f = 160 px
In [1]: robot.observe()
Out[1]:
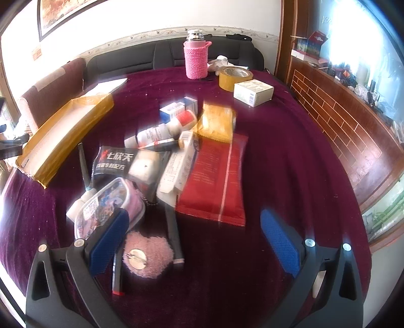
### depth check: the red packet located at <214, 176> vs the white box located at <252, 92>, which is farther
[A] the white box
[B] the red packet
[A]

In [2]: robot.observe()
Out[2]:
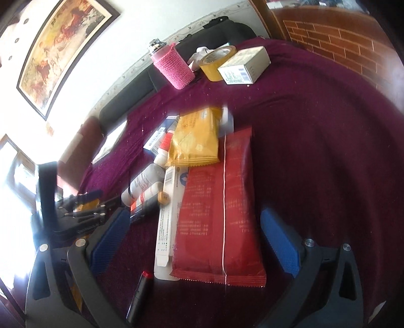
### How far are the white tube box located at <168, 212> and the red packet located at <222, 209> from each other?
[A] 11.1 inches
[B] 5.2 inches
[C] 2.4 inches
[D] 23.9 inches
[C]

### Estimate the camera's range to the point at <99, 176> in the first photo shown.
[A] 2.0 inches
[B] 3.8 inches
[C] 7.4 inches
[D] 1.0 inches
[C]

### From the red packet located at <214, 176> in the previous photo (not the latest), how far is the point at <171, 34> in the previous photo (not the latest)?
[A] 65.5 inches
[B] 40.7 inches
[A]

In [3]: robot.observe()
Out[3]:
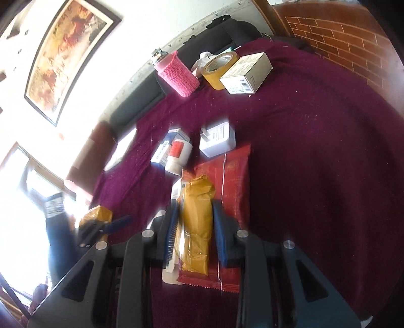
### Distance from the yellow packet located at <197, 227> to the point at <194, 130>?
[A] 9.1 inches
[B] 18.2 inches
[A]

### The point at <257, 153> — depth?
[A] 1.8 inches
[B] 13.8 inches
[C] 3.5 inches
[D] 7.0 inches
[D]

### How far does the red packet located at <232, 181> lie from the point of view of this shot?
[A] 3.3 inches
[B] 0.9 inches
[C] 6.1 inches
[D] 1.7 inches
[C]

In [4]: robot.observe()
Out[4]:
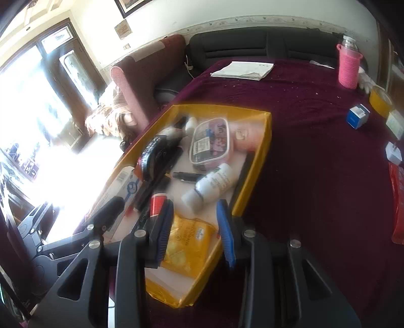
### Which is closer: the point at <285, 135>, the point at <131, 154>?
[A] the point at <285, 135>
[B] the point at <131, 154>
[A]

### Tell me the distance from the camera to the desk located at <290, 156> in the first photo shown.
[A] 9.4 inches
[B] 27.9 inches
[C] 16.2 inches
[A]

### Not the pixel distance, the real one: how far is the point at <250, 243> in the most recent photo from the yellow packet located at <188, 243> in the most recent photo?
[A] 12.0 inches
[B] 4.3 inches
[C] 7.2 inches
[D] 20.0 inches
[B]

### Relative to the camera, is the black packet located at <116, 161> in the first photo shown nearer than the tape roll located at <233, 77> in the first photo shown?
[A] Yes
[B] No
[A]

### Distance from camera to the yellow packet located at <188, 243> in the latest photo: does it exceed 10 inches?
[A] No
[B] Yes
[A]

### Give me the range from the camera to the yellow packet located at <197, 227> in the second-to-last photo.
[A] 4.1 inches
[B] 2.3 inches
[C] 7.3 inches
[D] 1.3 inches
[A]

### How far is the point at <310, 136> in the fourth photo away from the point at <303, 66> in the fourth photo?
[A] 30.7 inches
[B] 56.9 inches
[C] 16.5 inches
[C]

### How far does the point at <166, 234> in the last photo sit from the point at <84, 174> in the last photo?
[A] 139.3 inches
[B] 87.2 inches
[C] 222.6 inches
[B]

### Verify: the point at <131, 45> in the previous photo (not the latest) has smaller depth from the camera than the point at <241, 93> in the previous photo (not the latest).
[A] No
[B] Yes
[A]

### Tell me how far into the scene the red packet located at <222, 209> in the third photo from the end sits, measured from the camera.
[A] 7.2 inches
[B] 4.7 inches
[B]

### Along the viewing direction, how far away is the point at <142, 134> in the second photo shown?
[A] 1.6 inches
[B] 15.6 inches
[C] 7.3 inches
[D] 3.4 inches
[B]

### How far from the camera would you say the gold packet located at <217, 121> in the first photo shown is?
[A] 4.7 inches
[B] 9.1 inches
[B]

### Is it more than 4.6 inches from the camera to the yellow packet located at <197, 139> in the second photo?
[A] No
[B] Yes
[B]

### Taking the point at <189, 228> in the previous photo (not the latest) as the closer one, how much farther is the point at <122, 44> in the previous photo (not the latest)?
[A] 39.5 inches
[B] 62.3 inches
[A]

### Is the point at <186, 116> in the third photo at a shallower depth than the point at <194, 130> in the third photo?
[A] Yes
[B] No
[B]

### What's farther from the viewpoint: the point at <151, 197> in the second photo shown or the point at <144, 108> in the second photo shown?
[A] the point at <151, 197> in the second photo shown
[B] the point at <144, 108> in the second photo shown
[B]

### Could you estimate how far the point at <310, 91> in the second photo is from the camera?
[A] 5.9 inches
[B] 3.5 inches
[A]

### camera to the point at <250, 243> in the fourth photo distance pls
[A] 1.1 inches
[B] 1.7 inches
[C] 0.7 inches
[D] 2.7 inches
[D]

